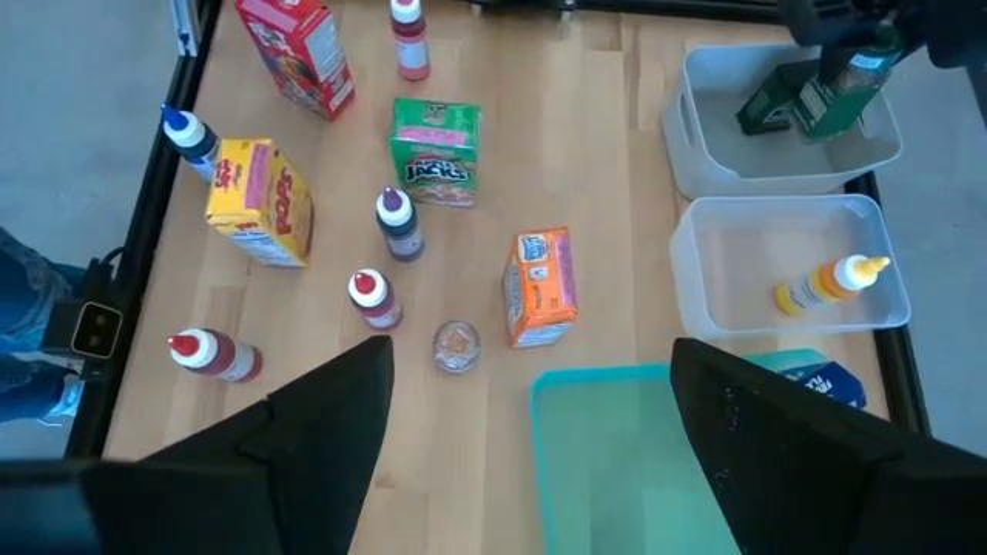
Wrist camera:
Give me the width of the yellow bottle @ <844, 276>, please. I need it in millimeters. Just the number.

34

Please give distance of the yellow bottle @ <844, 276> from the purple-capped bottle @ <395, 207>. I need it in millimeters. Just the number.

375

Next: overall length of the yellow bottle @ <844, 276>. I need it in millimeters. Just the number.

106

